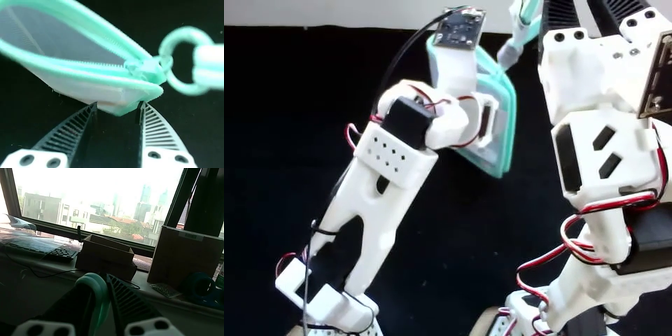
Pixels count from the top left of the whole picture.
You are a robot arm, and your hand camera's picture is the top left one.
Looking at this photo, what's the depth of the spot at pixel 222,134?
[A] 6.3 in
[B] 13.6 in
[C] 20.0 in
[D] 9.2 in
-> [B]
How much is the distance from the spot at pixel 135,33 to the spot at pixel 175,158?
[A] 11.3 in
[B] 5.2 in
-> [A]
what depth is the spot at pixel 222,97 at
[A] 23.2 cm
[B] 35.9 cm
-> [B]
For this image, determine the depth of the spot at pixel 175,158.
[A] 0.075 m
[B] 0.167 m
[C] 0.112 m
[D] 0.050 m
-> [A]
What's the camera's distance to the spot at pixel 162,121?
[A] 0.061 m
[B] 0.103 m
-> [B]
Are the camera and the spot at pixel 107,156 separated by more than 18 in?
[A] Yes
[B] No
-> [B]
